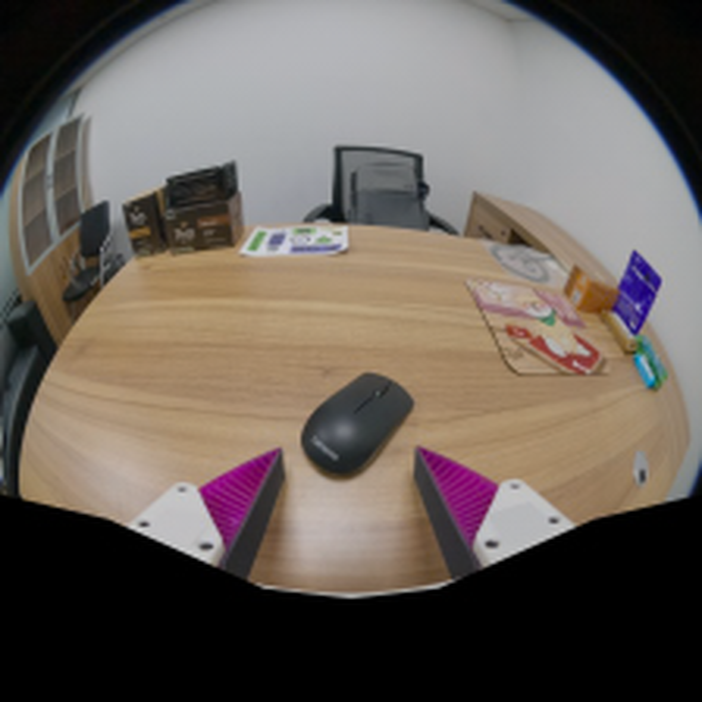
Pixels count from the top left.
Query: what is distance of the black computer mouse to the camera
In millimeters, please.
Result: 199 mm
Query: What does the black computer mouse measure across (millimeters)?
Result: 52 mm
